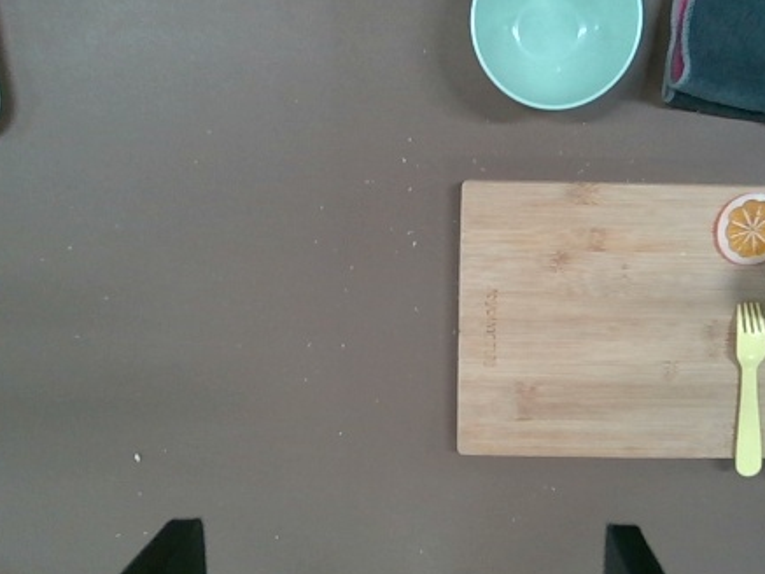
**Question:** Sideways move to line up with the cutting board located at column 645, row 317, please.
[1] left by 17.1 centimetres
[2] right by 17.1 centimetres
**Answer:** [2] right by 17.1 centimetres

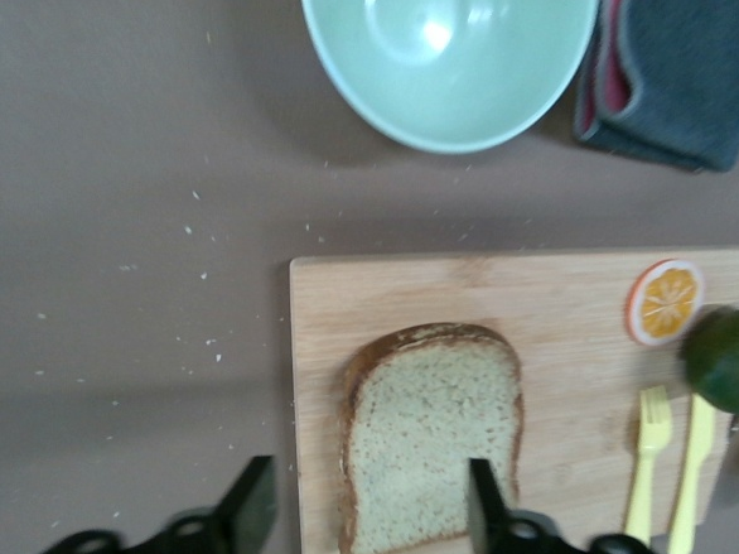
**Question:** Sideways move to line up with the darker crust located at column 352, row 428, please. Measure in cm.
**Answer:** Left by 1.7 centimetres.

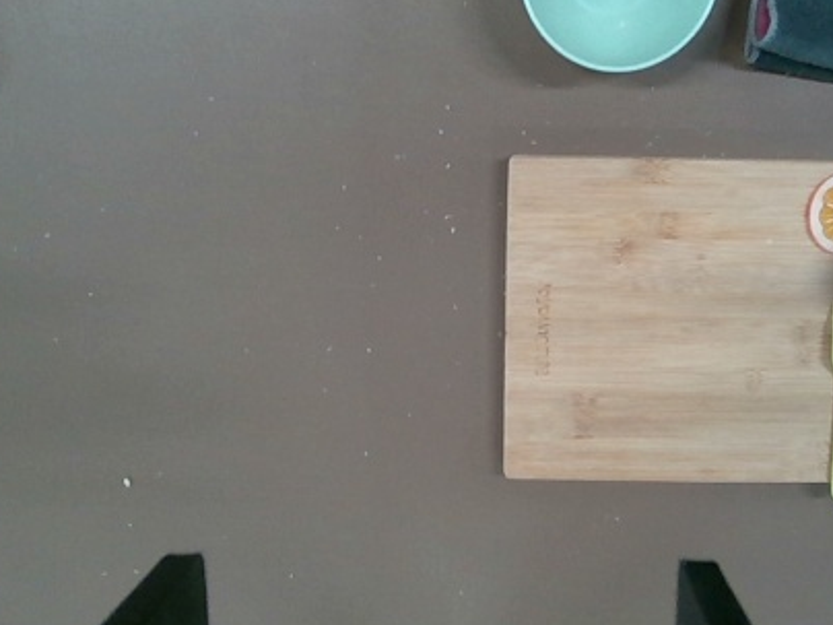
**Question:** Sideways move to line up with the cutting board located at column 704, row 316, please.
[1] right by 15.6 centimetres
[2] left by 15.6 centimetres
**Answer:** [1] right by 15.6 centimetres

